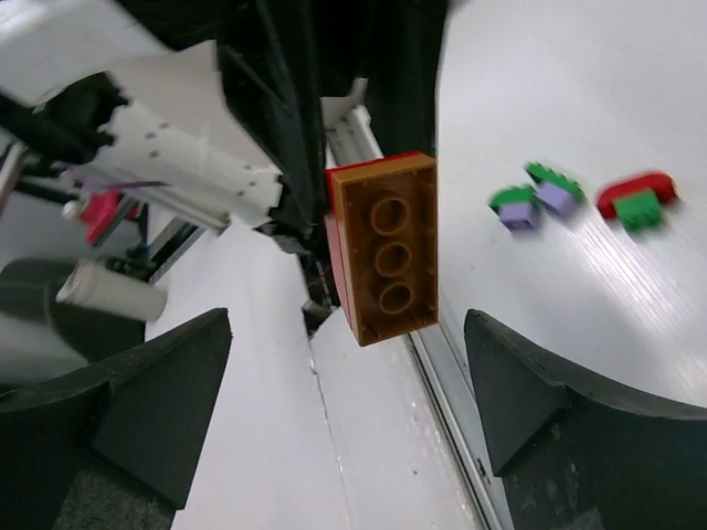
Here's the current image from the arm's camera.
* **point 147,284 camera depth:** 96.5 centimeters.
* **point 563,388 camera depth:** 8.0 centimeters.
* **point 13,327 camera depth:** 234.8 centimeters.
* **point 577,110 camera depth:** 49.1 centimeters.
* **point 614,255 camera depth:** 41.1 centimeters.
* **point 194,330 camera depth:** 11.7 centimeters.
